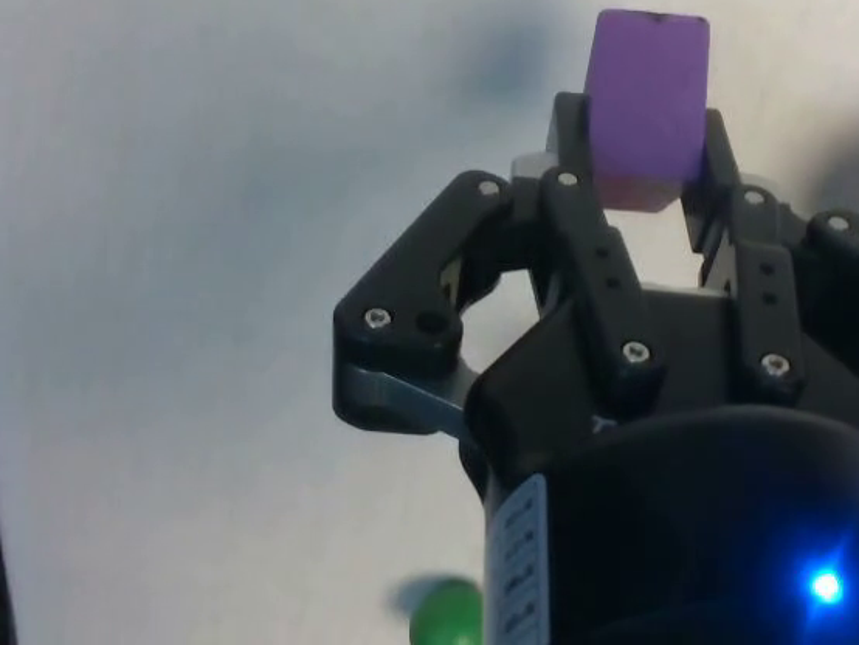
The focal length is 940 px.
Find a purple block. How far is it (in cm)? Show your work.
Position in the image: (648, 59)
Edges: (640, 207), (650, 15)
Size in the image = √((650 - 640)² + (207 - 15)²) = 192 px
Actual size ≈ 4.2 cm
Depth = focal length · actual size / size in the image = 940 · 4.2 / 192 = 20.6 cm
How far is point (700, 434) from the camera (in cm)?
11.7
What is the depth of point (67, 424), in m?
0.407
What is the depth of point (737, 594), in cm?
9.9
